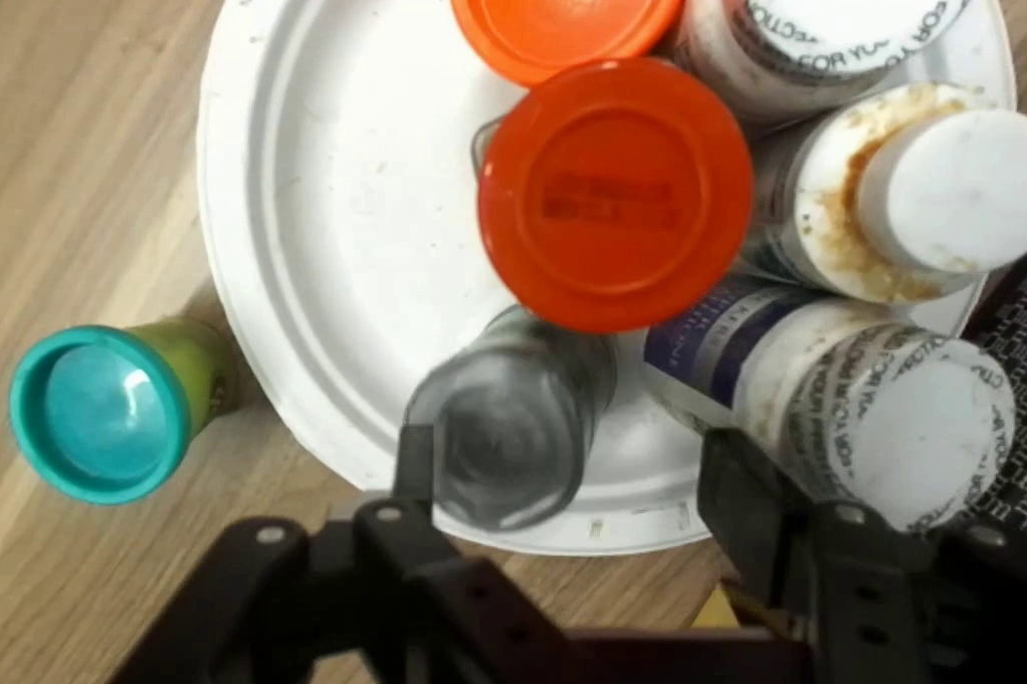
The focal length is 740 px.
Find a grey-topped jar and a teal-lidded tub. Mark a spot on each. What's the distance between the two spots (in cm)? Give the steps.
Grey-topped jar: at (509, 442), depth ~ 15.8 cm
Teal-lidded tub: at (99, 413), depth ~ 20.6 cm
Difference across the image ~ 11.0 cm
Depth difference = 20.6 - 15.8 = 4.8 cm
Total distance = sqrt(difference across the image**2 + depth difference**2) = sqrt(11.0**2 + 4.8**2) = 12.0 cm
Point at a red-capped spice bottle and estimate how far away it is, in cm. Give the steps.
Location: (619, 195)
Edge pixels: (478, 214), (750, 178)
Apparent size = sqrt((750 - 478)**2 + (214 - 178)**2) = 274 px
Real size ~ 4.2 cm
Depth = focal length * real size / apparent size = 740 * 4.2 / 274 = 11.3 cm
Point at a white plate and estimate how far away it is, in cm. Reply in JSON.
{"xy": [338, 170], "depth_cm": 22.5}
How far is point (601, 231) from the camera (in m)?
0.117
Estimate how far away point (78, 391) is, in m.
0.205
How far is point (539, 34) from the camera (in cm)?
15.6
